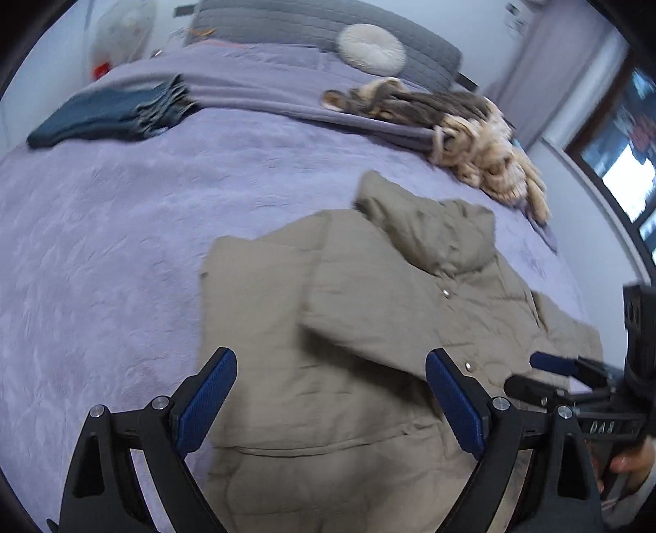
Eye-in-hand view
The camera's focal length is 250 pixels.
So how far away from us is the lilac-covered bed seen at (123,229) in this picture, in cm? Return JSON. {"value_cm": 19.9}
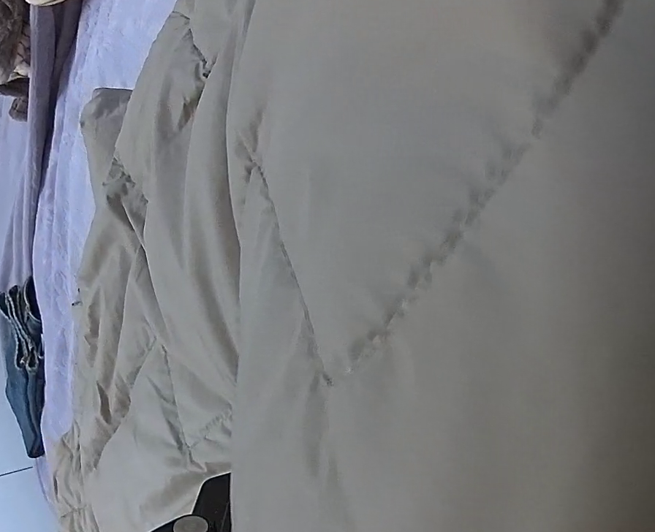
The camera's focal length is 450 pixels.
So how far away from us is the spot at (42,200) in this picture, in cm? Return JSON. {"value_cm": 60.6}
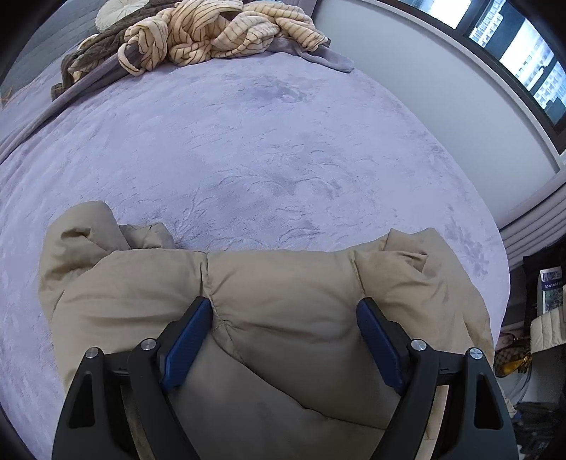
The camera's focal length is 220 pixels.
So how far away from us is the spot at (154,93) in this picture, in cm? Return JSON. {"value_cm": 27.4}
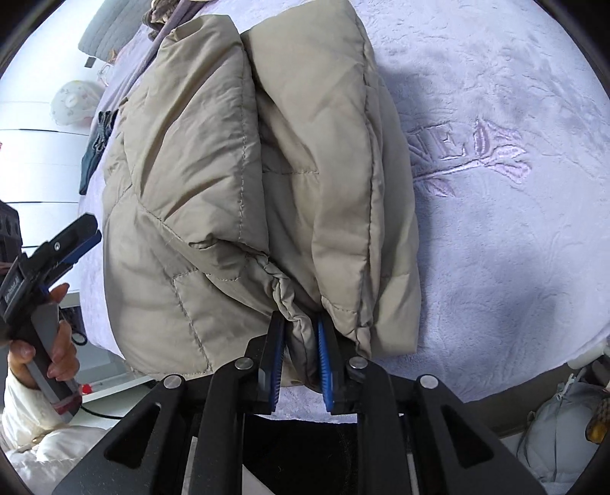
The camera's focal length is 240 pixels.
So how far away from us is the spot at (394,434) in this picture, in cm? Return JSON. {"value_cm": 4.5}
